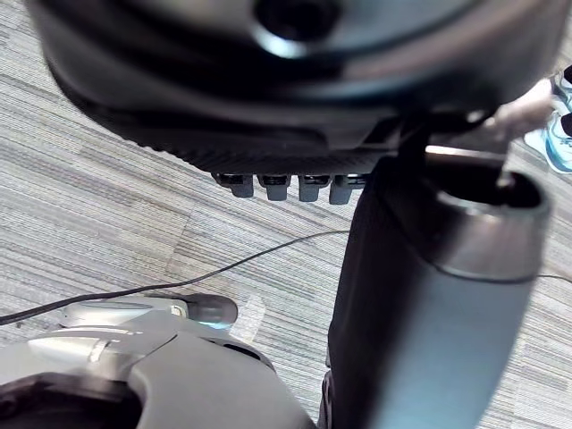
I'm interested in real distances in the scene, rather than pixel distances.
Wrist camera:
The point at column 152, row 334 and the point at column 181, row 232 are 46.6 cm apart.
The distance from the point at column 485, row 121 to the point at column 63, row 407 is 12.8 cm.
In camera coordinates, the point at column 275, row 285 has a depth of 59.8 cm.
